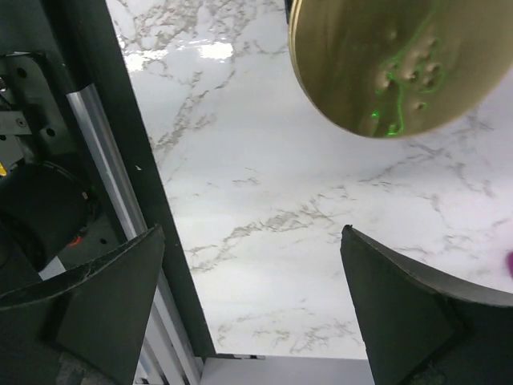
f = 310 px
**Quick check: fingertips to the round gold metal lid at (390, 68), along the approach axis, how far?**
3.2 centimetres.

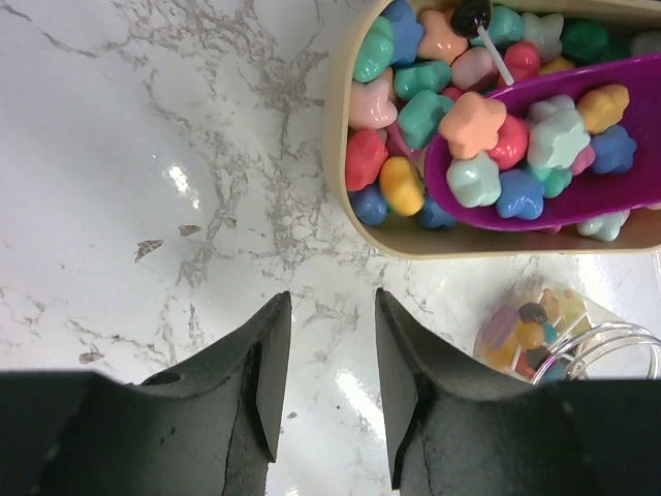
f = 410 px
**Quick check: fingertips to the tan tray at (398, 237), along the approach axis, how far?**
3.7 centimetres.

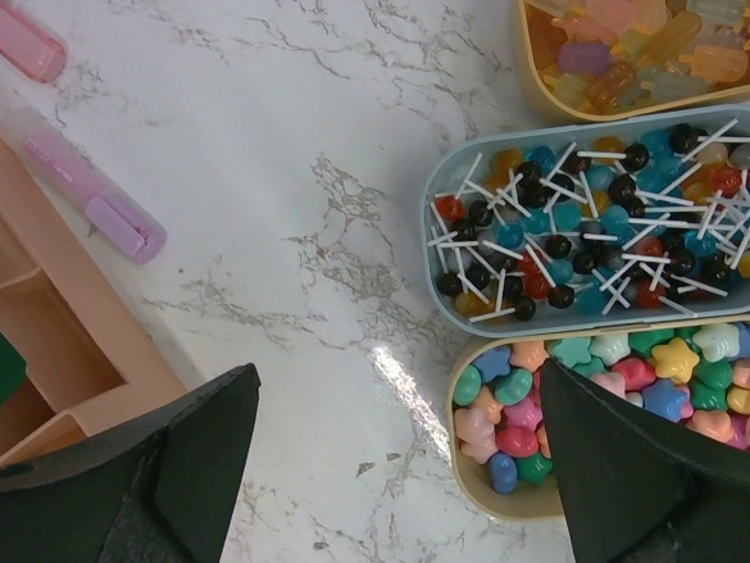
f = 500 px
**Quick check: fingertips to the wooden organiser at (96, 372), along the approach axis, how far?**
8.0 centimetres.

